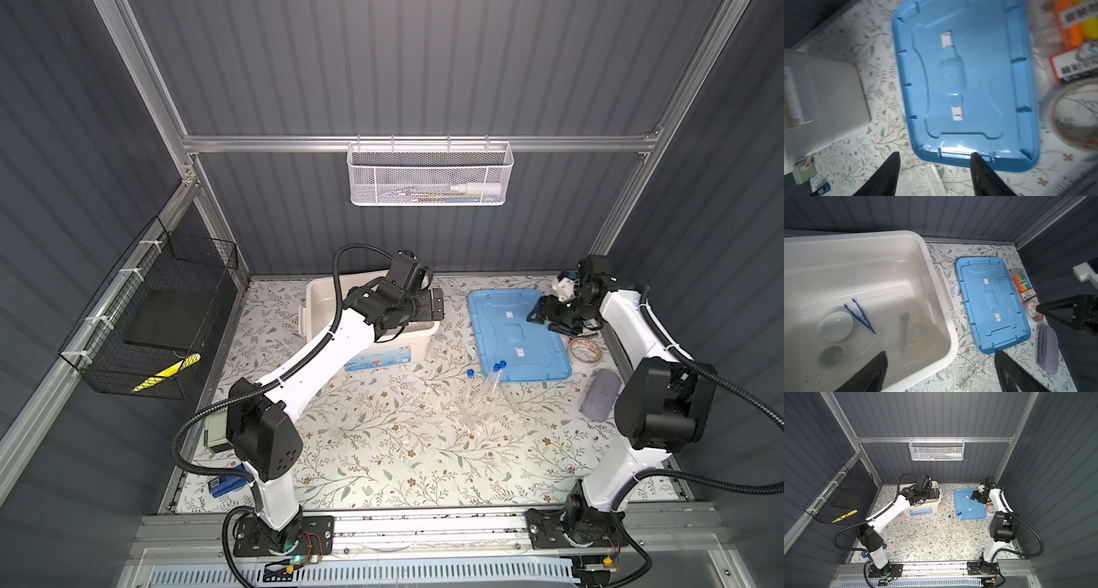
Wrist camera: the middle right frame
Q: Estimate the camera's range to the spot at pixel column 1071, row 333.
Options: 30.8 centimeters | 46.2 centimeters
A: 46.2 centimeters
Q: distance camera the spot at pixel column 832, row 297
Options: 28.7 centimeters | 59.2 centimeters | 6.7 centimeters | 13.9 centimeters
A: 28.7 centimeters
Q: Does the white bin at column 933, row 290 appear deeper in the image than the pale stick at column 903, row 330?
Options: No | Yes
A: No
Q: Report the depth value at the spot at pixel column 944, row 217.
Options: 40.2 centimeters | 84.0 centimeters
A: 40.2 centimeters
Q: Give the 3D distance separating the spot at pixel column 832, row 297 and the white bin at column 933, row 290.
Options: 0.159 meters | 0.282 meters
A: 0.282 meters
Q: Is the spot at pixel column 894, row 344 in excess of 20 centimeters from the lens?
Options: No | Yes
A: Yes
